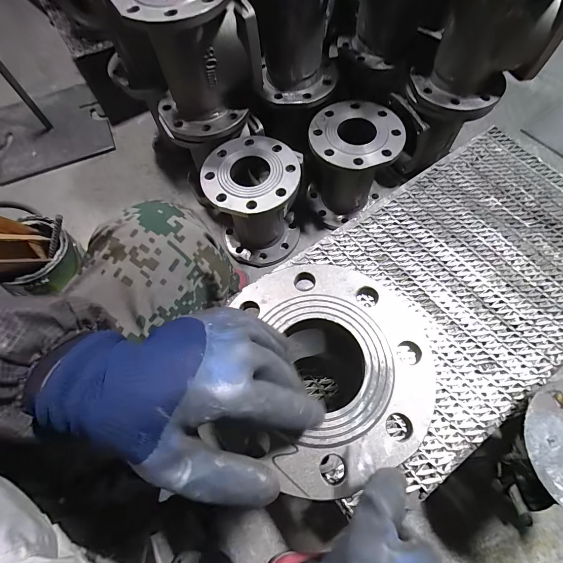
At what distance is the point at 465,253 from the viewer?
562 mm

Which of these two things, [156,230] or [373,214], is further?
[373,214]

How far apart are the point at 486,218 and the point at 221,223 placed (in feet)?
1.927

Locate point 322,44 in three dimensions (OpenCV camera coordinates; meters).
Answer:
(0.083, -0.475, 0.645)

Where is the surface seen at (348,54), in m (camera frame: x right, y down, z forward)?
(0.147, -0.494, 0.701)

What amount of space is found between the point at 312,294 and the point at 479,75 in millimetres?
621

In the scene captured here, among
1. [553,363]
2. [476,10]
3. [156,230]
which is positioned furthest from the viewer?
[476,10]

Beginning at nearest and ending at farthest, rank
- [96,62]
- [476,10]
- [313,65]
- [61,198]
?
[476,10] < [313,65] < [96,62] < [61,198]

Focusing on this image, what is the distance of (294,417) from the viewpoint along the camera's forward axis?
203 millimetres

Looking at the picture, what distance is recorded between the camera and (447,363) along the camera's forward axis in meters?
0.491

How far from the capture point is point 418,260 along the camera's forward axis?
56.7 cm

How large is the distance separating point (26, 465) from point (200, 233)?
243 millimetres

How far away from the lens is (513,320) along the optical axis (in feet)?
1.678

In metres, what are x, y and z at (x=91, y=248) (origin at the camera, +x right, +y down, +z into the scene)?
(-0.176, -0.031, 0.301)

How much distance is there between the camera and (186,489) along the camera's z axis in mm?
180

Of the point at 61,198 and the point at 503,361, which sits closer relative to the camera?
the point at 503,361

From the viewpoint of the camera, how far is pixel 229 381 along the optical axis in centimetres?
18.8

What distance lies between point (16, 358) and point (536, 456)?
0.539 metres

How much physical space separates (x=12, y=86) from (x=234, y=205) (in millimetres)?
838

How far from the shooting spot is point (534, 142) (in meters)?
0.878

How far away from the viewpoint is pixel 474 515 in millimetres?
574

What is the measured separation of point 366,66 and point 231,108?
30.3cm
